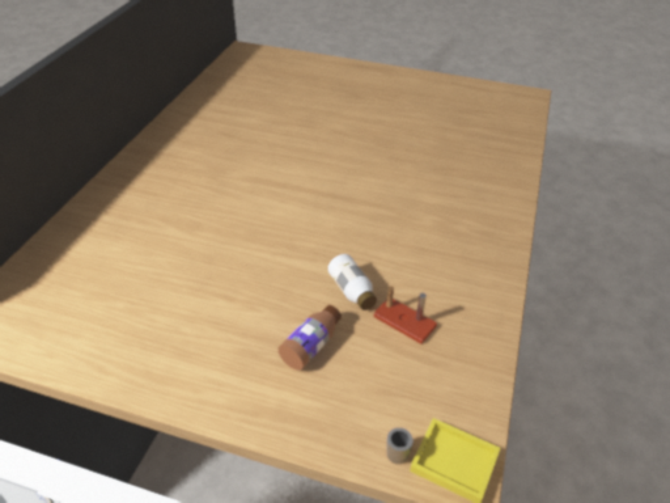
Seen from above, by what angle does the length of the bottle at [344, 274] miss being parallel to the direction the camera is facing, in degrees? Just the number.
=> 28
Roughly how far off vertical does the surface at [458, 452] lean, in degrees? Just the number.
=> 90
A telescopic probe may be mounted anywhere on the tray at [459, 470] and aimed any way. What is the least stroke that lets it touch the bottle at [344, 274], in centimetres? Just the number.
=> 21
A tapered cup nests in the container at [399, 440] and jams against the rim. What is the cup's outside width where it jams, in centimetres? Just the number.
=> 2
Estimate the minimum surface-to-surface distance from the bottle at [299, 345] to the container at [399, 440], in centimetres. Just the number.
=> 16
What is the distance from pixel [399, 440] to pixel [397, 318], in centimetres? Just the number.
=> 21
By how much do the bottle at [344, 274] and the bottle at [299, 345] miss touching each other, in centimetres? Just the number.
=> 4
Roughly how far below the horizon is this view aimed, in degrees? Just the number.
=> 43
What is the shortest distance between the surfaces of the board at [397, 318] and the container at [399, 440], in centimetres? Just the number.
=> 17
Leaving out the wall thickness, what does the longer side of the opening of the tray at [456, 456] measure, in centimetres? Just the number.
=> 8
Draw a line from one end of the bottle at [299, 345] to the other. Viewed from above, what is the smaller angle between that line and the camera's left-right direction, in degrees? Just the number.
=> 54
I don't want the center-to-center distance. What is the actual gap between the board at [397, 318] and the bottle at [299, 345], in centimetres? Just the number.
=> 6
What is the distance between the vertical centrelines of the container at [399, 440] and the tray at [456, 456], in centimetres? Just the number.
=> 7
